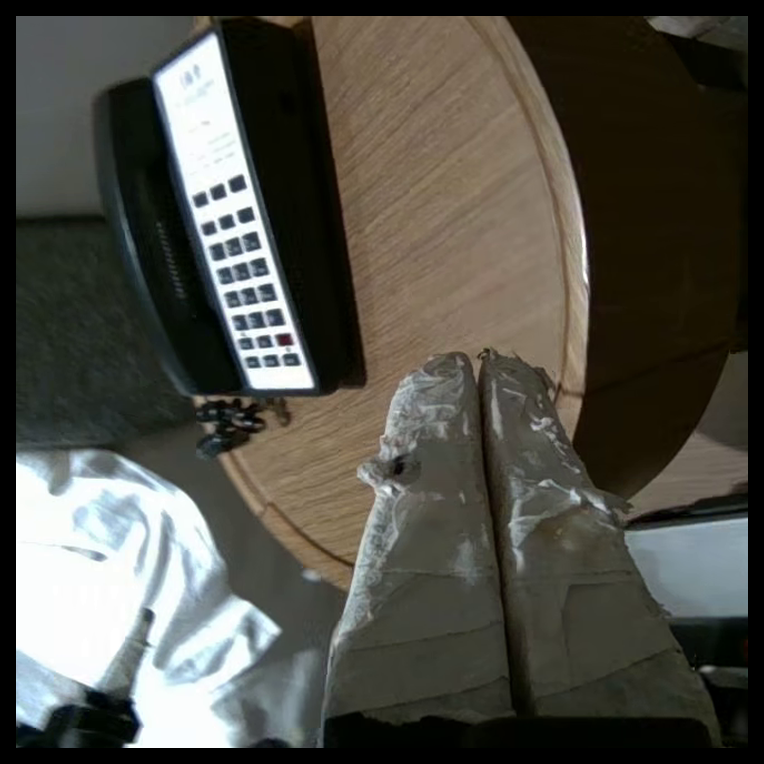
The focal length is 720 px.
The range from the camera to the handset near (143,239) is 45.0 cm.
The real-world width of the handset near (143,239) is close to 4.5 cm.
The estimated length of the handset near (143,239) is 19.2 cm.
